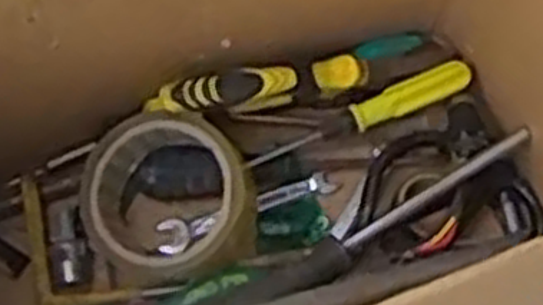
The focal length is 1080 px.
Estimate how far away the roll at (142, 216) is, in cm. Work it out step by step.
Edge pixels: (78, 198), (255, 198)
Physical span ≈ 10.5 cm
Span in pixels = 255 - 78 = 177 px
Distance from the camera = focal length * physical span / span in pixels = 1080 * 10.5 / 177 = 64.1 cm
